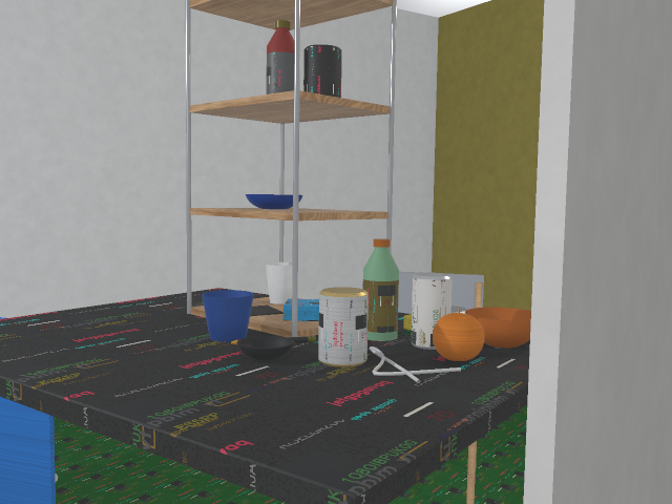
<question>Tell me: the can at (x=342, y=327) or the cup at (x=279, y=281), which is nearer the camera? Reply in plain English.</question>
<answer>Between the cup at (x=279, y=281) and the can at (x=342, y=327), the nearer to the camera turns out to be the can.</answer>
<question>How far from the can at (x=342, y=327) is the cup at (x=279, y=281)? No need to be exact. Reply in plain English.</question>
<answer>The Euclidean distance from the cup at (x=279, y=281) to the can at (x=342, y=327) measures 0.48 metres.</answer>
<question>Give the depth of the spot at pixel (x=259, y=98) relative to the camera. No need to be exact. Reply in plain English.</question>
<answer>The camera is separated from the spot at pixel (x=259, y=98) by 1.17 metres.</answer>
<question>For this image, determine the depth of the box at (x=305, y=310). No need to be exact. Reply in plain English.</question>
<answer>The camera sees the box at (x=305, y=310) at a depth of 1.23 metres.</answer>
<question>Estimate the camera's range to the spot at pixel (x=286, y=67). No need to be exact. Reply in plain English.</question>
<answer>The camera depth at the spot at pixel (x=286, y=67) is 1.24 metres.</answer>
